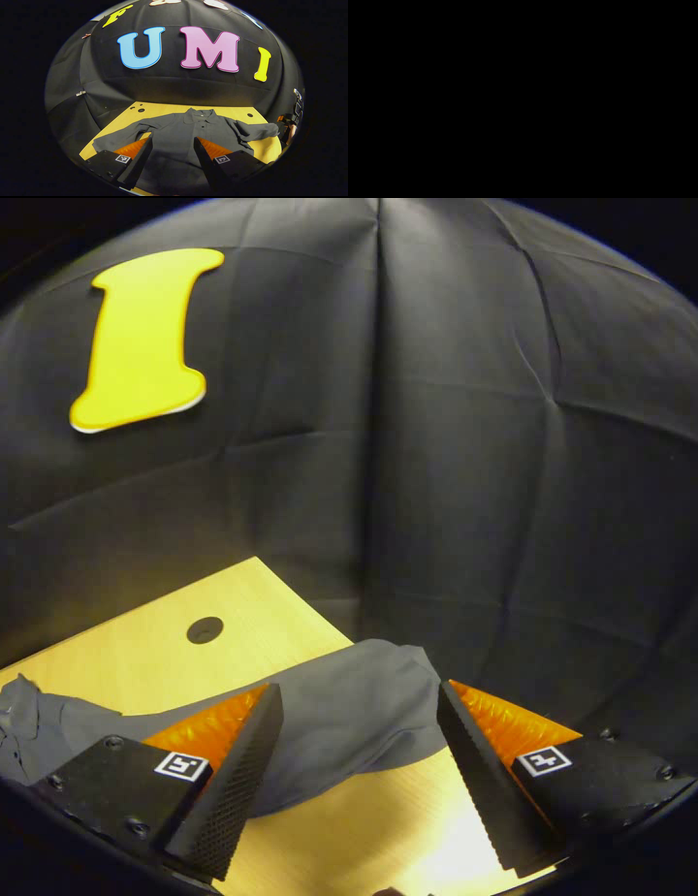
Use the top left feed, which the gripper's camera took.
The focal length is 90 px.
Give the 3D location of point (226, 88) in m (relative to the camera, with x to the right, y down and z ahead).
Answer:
(0.350, -0.089, 0.503)

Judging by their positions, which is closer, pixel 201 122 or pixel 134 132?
pixel 134 132

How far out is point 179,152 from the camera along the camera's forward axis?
28.9cm

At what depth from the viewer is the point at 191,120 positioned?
49.8 cm

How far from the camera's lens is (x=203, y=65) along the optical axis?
0.43 metres

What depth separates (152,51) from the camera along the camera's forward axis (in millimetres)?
423

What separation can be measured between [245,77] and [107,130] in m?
0.95

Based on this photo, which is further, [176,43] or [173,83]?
[173,83]

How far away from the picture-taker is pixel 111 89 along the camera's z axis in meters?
0.64

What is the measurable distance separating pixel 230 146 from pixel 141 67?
0.69 meters

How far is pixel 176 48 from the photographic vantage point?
401mm

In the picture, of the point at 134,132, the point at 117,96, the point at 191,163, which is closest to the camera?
the point at 191,163

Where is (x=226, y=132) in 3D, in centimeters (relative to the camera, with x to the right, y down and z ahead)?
(27.8, 19.1, 36.9)

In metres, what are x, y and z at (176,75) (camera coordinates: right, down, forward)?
(0.011, -0.170, 0.513)

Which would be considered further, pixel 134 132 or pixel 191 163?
pixel 134 132

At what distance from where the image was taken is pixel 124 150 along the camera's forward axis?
0.09 meters

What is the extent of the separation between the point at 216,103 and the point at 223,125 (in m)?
0.23

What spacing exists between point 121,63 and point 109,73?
0.19m

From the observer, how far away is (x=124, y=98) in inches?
28.36

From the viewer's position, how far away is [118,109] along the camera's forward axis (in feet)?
2.40

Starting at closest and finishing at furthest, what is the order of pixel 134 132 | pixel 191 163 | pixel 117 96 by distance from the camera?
1. pixel 191 163
2. pixel 134 132
3. pixel 117 96

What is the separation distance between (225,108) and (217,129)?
0.890ft

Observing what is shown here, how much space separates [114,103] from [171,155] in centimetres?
72.6
